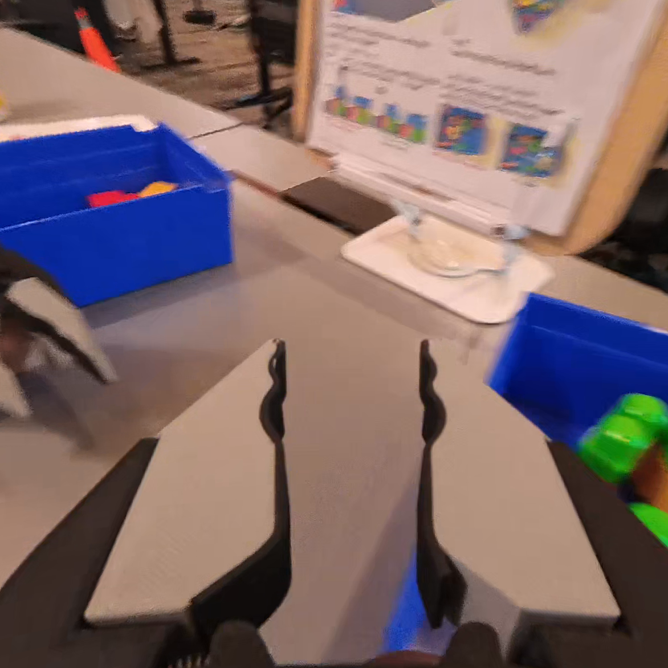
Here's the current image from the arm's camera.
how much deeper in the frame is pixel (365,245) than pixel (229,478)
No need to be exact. approx. 532 mm
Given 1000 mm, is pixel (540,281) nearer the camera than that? yes
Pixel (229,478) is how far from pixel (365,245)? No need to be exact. approx. 552 mm
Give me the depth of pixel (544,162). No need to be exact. approx. 381 mm
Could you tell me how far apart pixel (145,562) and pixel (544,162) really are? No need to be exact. approx. 409 mm
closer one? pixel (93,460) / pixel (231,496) pixel (231,496)
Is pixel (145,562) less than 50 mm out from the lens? no
